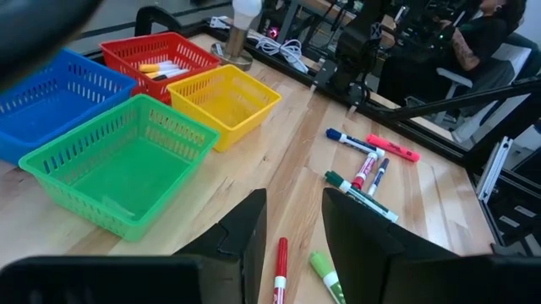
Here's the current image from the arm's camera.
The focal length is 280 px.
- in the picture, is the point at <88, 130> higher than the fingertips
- Yes
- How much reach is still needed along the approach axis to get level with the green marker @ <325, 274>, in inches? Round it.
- 5 inches
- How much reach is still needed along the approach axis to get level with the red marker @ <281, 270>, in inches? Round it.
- 5 inches
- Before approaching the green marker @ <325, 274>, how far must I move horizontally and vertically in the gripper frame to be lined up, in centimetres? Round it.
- Right by 5 centimetres and down by 17 centimetres
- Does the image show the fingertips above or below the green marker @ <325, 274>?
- Above
